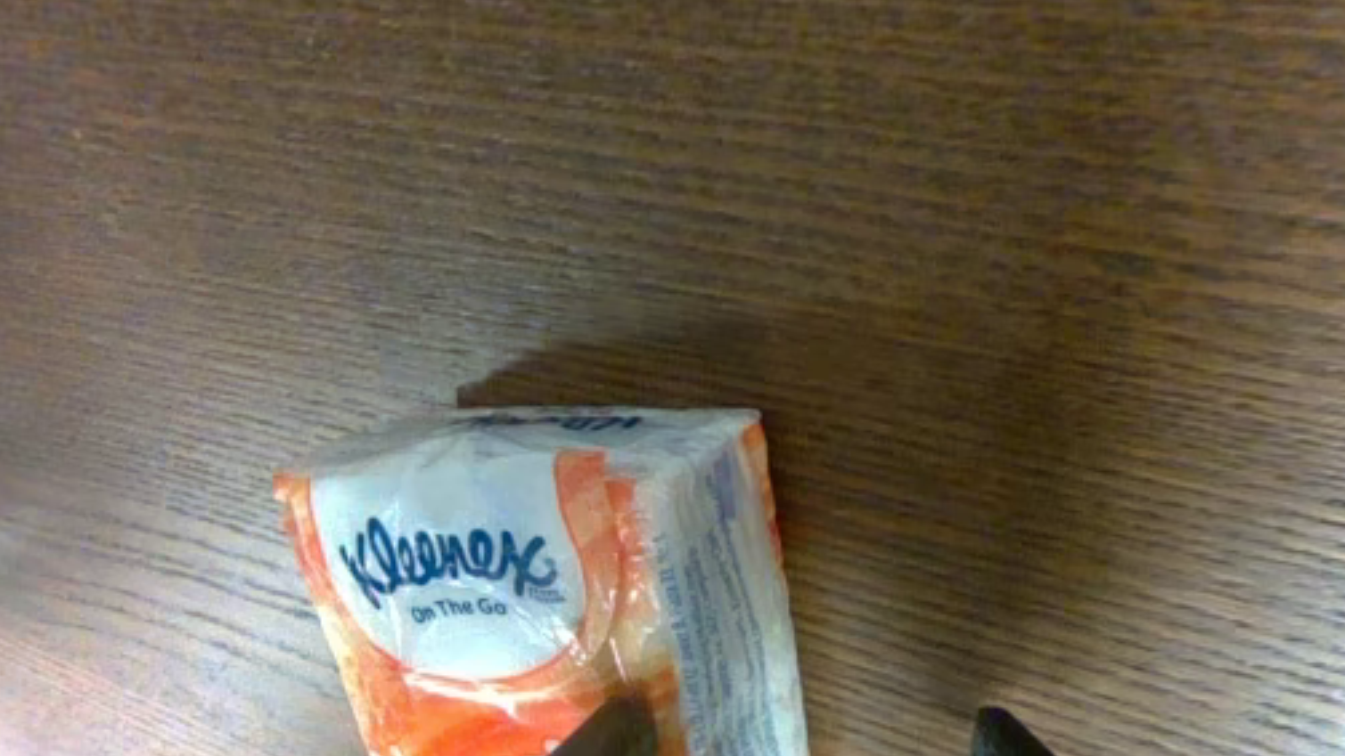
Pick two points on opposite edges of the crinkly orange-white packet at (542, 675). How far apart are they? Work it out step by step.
Physical span: about 5.1 cm
Edge pixels: (350, 701), (793, 642)
Span in pixels = sqrt((793 - 350)^2 + (701 - 642)^2) = 447 px
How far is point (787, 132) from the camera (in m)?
0.088
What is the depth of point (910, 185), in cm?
8.5
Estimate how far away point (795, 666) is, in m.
0.108
